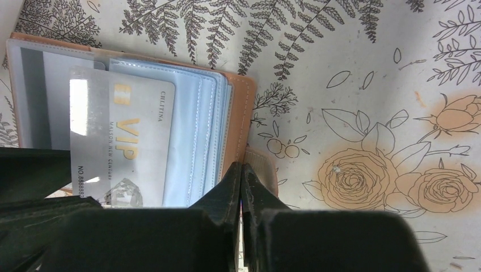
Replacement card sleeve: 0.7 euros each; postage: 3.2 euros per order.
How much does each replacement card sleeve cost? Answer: Each replacement card sleeve costs 0.7 euros.
Lateral offset, tool tip to the credit card near (121, 147), in metres? Leave out the unit. Count right as positive. Answer: -0.072
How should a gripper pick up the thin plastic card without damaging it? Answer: Grip it gently by its edges so that it doesn't bend or get scratched.
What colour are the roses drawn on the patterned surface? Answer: Pale orange with dark outlines
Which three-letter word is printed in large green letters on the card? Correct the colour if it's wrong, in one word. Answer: Yellow
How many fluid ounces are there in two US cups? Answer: 16 fluid ounces
